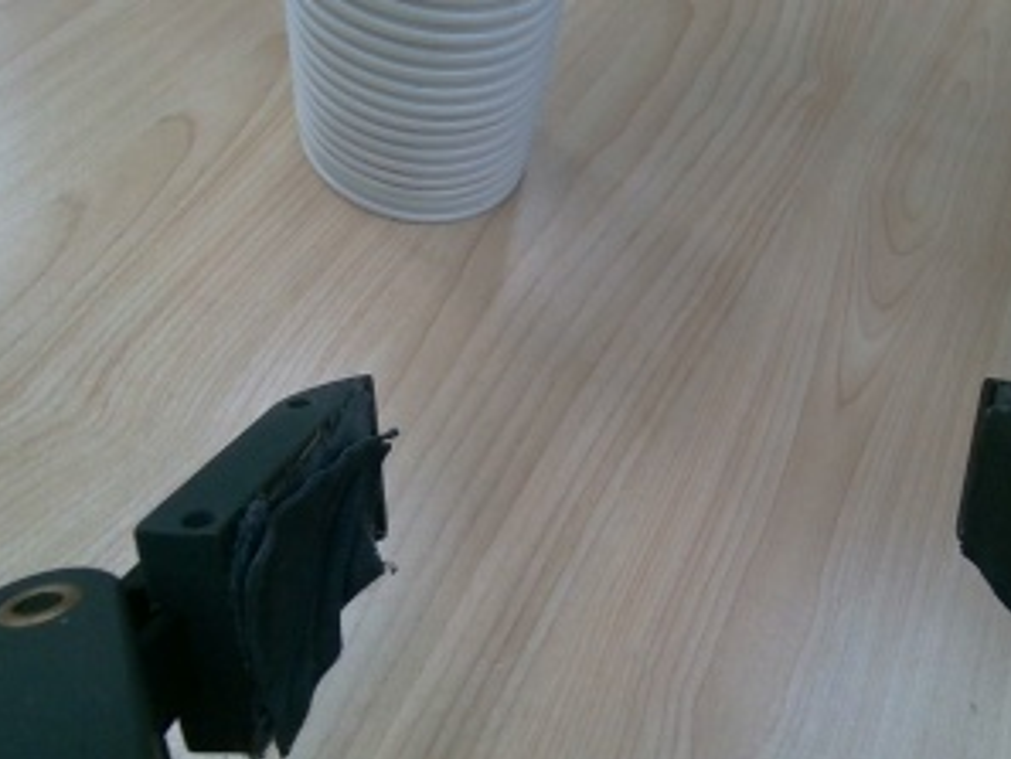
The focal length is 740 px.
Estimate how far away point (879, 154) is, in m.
0.298
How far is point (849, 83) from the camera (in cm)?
31.5
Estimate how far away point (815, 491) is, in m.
0.220
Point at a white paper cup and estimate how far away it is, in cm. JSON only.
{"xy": [420, 73], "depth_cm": 18.2}
